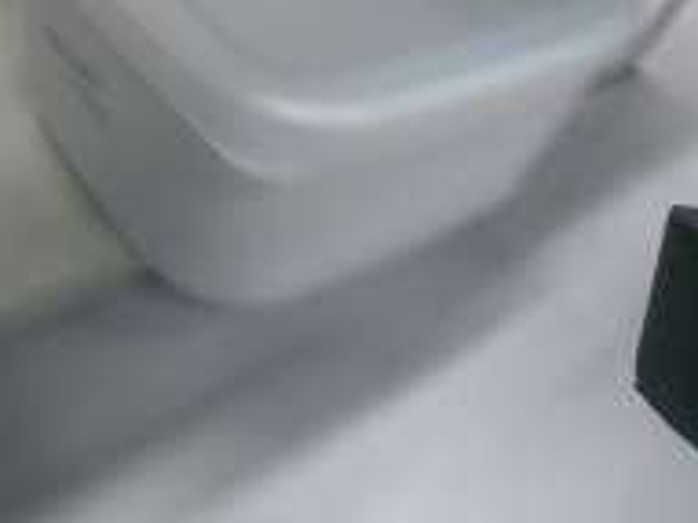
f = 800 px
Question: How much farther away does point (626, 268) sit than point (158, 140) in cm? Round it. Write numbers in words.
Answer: eleven centimetres

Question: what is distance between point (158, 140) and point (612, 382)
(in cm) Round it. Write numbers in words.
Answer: fourteen centimetres

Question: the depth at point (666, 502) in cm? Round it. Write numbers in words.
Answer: twenty-one centimetres

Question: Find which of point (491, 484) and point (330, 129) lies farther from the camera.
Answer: point (491, 484)

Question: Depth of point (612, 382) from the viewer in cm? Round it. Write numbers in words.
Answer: twenty-three centimetres

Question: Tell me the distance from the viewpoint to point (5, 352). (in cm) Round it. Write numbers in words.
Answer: seventeen centimetres

